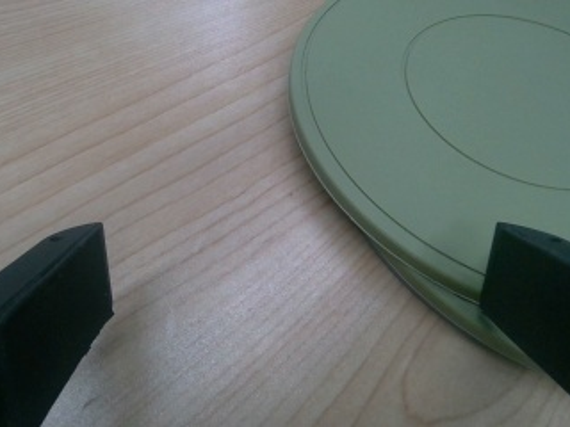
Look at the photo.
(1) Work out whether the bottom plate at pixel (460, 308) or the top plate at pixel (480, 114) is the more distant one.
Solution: top plate
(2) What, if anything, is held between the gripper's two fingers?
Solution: Nothing is held between them
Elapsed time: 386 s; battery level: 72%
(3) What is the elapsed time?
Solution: 386 s
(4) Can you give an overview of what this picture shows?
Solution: A close-up view shows a light wooden surface with visible grain. Part of a smooth, round object with circular lines on its top enters from the upper right. Dark gripper fingers appear at the lower left and right edges.
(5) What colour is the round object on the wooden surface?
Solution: Muted green
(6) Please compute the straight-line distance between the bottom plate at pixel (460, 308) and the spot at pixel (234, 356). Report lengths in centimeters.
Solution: 5.8
